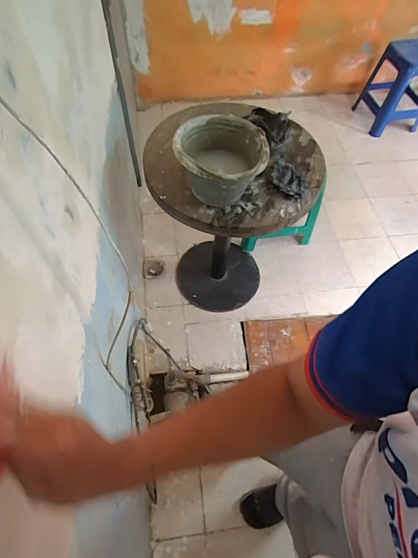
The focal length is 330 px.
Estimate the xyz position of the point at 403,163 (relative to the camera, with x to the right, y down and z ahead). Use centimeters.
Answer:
(128.3, -76.3, 220.1)

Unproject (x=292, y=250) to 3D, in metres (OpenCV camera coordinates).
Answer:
(0.455, -0.155, 1.816)

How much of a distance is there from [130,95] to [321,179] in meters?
2.007

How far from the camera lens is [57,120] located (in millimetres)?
603

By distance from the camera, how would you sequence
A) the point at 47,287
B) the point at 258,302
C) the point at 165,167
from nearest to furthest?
the point at 47,287 → the point at 165,167 → the point at 258,302

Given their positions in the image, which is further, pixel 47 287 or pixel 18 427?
pixel 47 287

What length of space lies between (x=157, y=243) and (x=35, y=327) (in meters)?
1.457

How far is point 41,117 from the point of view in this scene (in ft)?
1.687

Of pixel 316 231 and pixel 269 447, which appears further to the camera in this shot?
pixel 316 231

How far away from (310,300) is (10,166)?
1.508 metres

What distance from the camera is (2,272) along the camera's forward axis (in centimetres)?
36.2

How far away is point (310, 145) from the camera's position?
113.0 cm

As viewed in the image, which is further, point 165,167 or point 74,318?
point 165,167

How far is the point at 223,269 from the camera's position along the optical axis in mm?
1739

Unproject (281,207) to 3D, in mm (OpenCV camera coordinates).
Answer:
(217, -212, 994)

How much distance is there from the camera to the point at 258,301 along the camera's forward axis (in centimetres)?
166.9

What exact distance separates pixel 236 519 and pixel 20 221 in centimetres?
126.6

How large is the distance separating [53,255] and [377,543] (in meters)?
0.588

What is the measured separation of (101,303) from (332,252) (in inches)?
54.88

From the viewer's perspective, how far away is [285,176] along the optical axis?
0.994 meters

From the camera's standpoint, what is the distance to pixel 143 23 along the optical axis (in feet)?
7.348

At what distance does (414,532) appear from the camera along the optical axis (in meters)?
0.310

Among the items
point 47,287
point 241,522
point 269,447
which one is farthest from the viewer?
point 241,522
